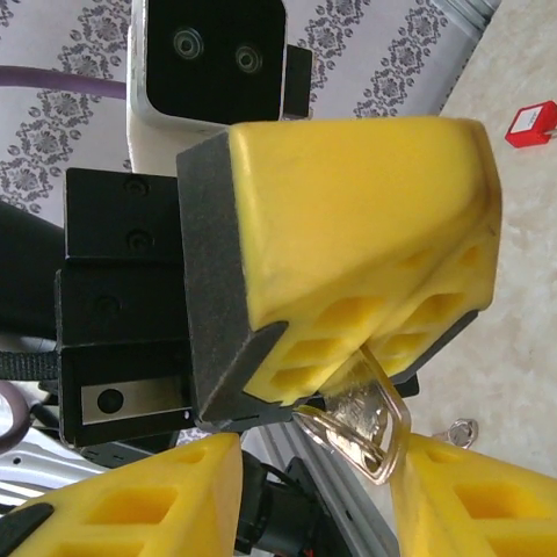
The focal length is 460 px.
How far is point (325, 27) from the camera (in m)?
0.720
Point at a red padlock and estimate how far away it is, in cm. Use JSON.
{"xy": [534, 124], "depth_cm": 45.9}
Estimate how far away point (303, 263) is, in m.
0.066
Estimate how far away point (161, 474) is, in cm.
7.3
